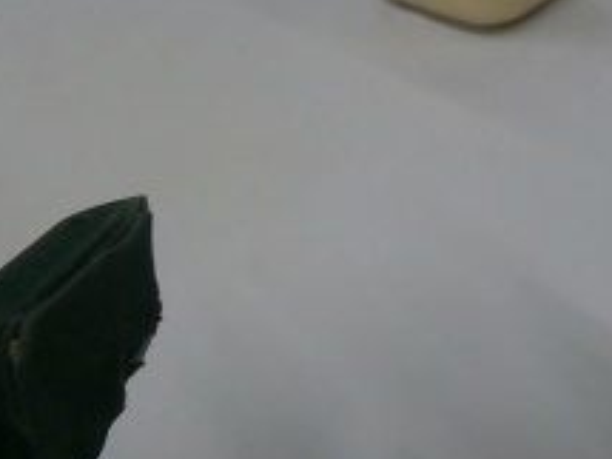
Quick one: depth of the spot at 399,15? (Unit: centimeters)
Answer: 29.4 cm
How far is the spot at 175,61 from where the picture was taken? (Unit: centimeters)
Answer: 28.7 cm
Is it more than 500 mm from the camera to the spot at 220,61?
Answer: no
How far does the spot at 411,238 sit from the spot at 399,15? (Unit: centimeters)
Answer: 14.7 cm
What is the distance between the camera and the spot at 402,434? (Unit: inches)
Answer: 5.9 in
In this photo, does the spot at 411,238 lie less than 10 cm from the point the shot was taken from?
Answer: no
